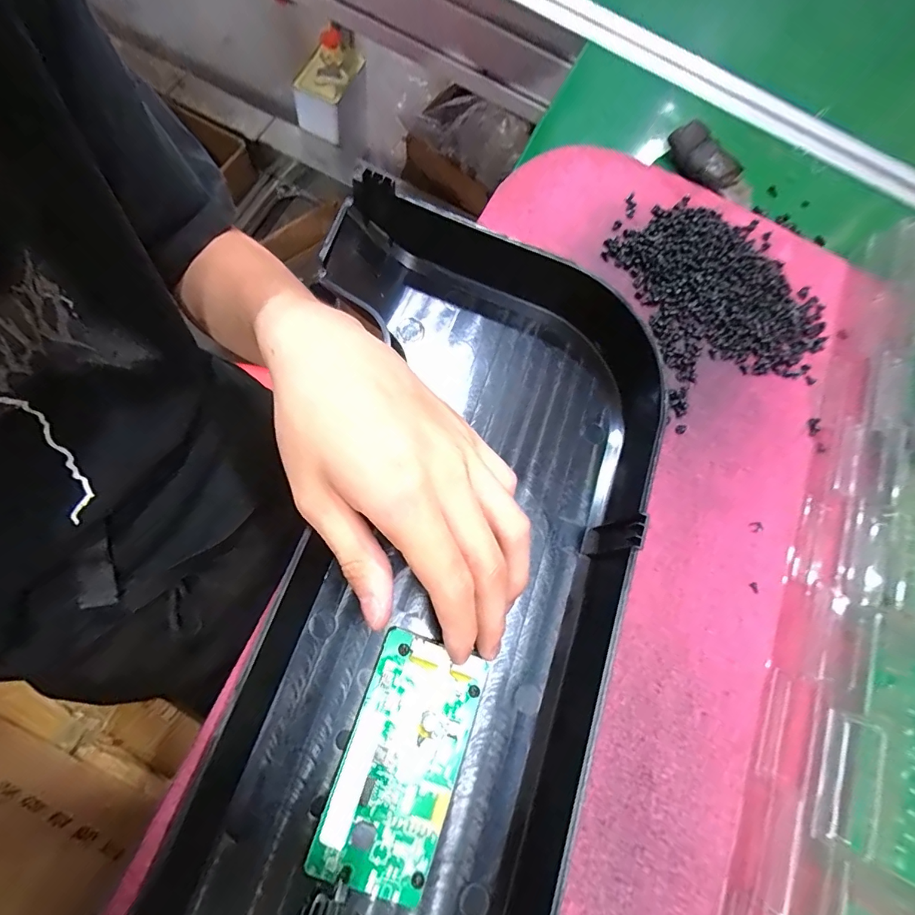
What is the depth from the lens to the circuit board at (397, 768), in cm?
19.7
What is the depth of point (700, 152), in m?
0.317
